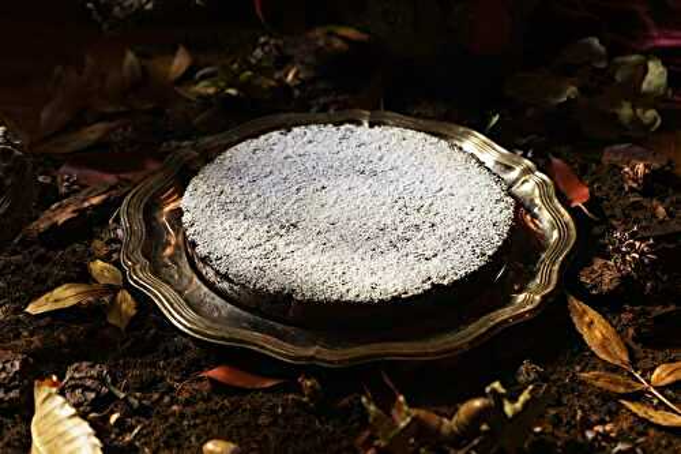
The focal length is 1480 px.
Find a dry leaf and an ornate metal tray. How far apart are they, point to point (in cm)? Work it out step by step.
Dry leaf: pixel (71, 207), depth ~ 108.8 cm
Ornate metal tray: pixel (341, 348), depth ~ 94.5 cm
Offset in the image plane ~ 21.9 cm
Depth offset = 108.8 - 94.5 = 14.3 cm
Total distance = sqrt(offset in the image plane**2 + depth offset**2) = sqrt(21.9**2 + 14.3**2) = 26.2 cm
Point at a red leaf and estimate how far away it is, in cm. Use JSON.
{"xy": [240, 378], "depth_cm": 95.7}
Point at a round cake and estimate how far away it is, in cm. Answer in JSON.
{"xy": [347, 222], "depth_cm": 101.6}
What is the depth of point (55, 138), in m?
1.18
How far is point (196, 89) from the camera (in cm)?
124.4
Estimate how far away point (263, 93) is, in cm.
122.6
